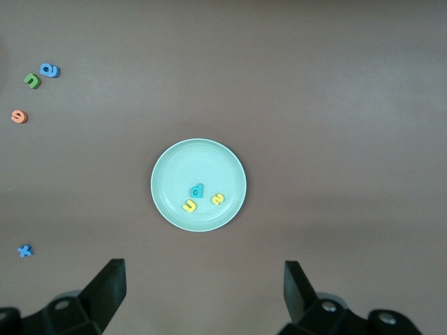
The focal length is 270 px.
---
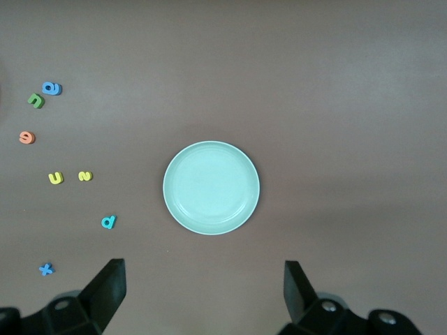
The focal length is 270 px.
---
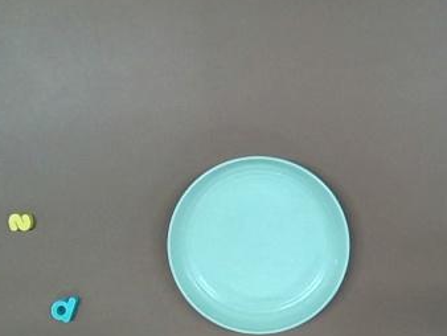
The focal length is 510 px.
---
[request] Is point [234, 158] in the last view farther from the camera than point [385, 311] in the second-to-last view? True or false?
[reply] true
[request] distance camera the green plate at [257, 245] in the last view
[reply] 57.2 cm
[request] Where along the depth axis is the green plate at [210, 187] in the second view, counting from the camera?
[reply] 57.4 cm
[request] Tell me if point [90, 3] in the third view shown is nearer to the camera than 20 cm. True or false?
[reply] false
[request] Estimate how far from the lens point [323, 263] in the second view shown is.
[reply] 60.3 cm
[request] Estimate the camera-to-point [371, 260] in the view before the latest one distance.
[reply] 60.0 cm
